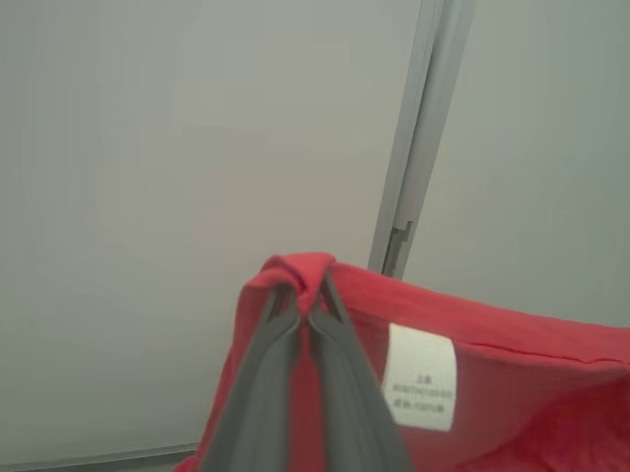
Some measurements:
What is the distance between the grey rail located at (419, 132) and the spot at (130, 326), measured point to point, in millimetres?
458
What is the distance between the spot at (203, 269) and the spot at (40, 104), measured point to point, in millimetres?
231
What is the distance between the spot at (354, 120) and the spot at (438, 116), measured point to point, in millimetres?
127
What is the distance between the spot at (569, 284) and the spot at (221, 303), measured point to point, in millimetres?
697
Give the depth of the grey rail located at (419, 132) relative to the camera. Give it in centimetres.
44.4
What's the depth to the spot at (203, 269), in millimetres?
398
